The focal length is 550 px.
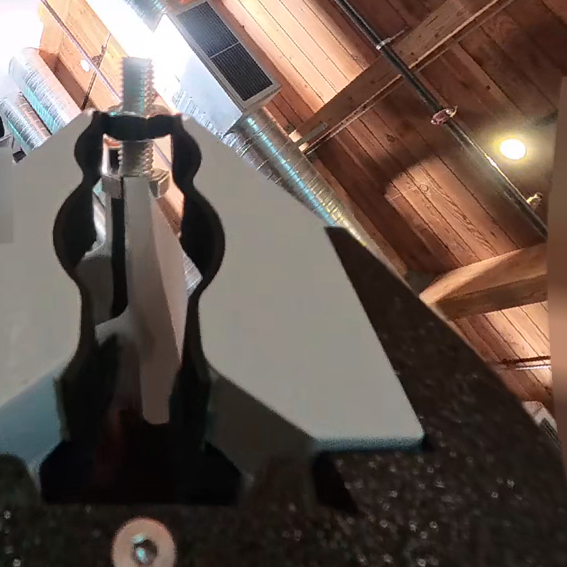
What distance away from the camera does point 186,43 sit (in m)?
2.677

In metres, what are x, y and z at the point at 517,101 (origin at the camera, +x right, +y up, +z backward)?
(1.072, 0.908, -2.866)

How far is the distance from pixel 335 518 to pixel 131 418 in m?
0.104

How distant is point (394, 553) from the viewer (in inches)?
2.36

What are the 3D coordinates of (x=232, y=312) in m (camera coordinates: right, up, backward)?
(-0.008, -0.003, -0.082)

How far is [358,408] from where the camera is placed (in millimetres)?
75

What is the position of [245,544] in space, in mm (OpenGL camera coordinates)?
(-5, -23, -57)

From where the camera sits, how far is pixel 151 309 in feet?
0.460

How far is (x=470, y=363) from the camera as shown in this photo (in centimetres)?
8.4

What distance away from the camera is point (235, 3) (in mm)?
3426

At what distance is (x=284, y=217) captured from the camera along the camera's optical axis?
10.0 centimetres

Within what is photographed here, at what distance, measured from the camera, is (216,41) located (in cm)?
277.6

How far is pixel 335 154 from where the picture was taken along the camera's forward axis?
375.8 centimetres
